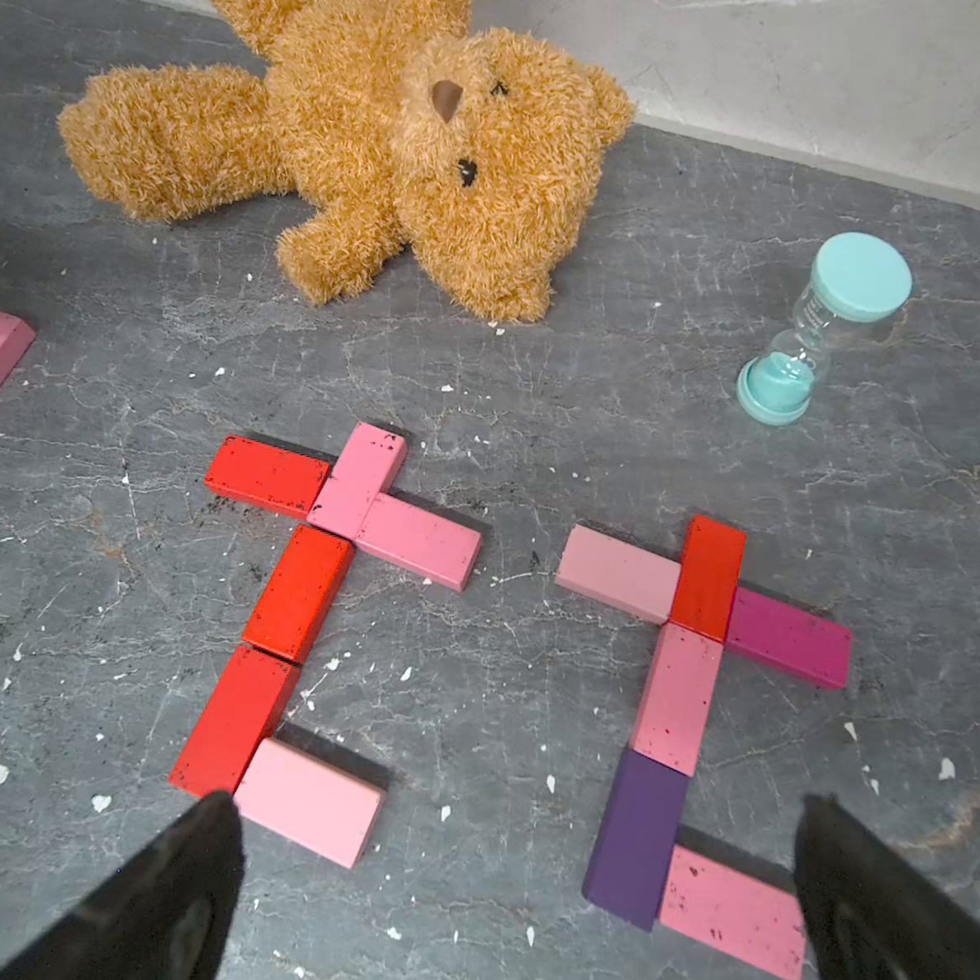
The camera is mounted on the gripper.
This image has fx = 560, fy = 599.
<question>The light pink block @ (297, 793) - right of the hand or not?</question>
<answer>No.</answer>
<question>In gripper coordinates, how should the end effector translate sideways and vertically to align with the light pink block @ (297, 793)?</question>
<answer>Left: 0.102 m, down: 0.129 m.</answer>
